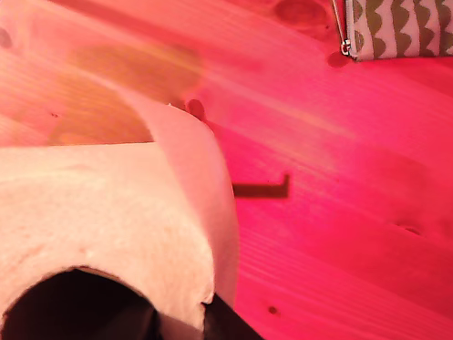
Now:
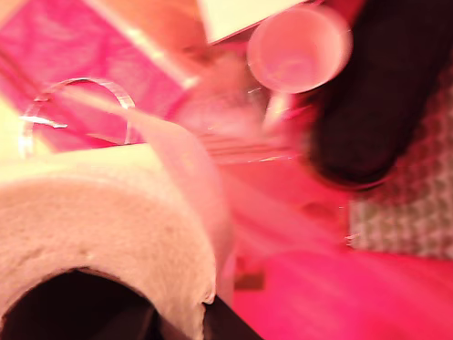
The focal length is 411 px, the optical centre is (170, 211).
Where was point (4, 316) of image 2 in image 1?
moved
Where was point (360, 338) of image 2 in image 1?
[360, 184]
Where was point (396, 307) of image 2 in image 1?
[410, 135]
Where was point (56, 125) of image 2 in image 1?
out of view
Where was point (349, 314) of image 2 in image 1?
[345, 155]
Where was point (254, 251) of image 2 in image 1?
[211, 88]
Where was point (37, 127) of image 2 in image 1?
out of view
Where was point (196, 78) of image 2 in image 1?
out of view
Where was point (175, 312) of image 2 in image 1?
moved
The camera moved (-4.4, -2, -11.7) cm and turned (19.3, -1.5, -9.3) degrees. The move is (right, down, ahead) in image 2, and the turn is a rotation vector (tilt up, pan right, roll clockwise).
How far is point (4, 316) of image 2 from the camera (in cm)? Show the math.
Same point in image 1: it moved, so can't triangulate
Estimated depth ≈ 11.8 cm
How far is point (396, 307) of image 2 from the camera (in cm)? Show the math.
Same point in image 1: (410, 135)
Lens distortion: small
Corrected for the turn = (410, 135) rotated by (-19.3, 1.5, 9.3) degrees = (425, 316)
Parallax in x = 425 − 396 = 29 px
Pixels from centre = 425 − 170 = 255 px
Depth = (focal length × move right − pixels from centre × move ahead) / parallax = (411 × (-4.4) − 255 × (-11.7)) / 29 = (-1808.4 − (-2983.5)) / 29 = 1175.1 / 29 = 40.5 cm
